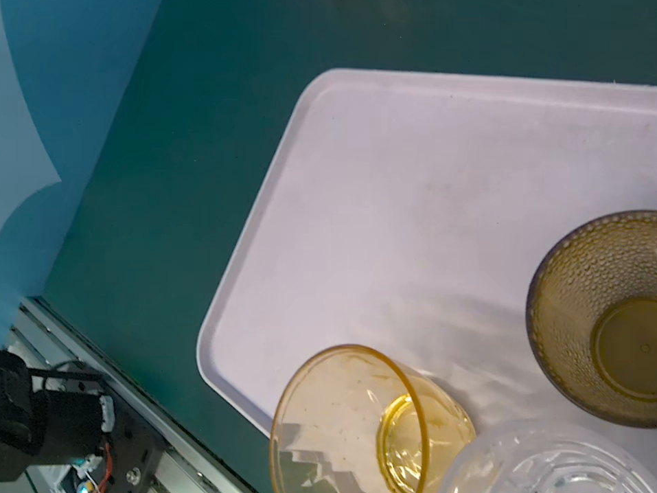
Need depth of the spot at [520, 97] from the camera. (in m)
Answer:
Around 0.304 m.
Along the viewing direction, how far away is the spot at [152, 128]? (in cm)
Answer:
Somewhere near 61.3 cm.
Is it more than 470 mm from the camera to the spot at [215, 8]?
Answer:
Yep.
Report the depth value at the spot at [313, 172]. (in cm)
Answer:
The spot at [313, 172] sits about 40.0 cm away.
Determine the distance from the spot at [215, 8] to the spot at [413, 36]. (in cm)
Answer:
I get 32.9 cm.
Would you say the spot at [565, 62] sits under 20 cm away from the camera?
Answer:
Nope.
